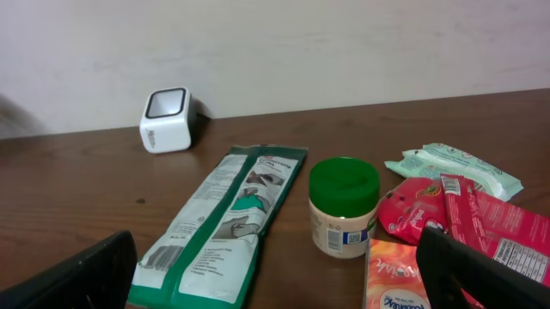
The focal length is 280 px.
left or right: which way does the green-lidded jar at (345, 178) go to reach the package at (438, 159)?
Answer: right
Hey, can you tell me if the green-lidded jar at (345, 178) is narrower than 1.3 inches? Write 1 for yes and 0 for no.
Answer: 0
